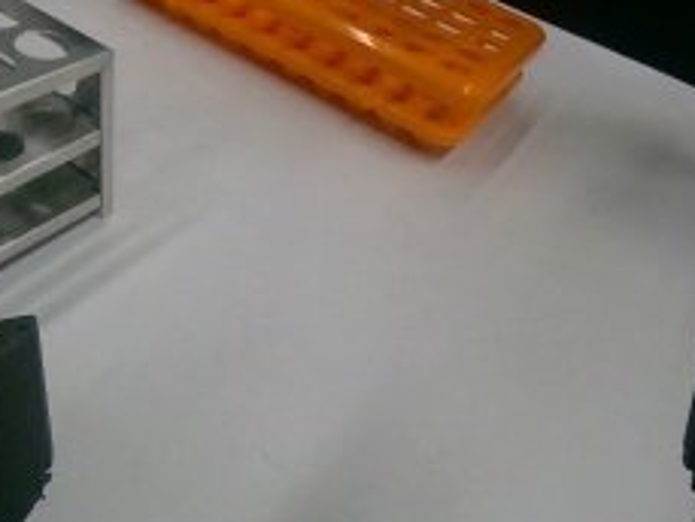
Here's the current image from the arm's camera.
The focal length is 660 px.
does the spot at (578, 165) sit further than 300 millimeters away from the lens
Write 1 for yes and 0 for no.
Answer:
1
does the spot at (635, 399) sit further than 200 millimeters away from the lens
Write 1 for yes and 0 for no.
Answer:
1
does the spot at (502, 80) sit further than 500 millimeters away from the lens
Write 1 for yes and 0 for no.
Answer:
0
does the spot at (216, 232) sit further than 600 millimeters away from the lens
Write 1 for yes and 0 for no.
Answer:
0
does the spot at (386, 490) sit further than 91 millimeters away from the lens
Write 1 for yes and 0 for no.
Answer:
1
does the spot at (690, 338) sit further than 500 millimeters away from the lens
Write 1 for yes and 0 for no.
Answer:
0
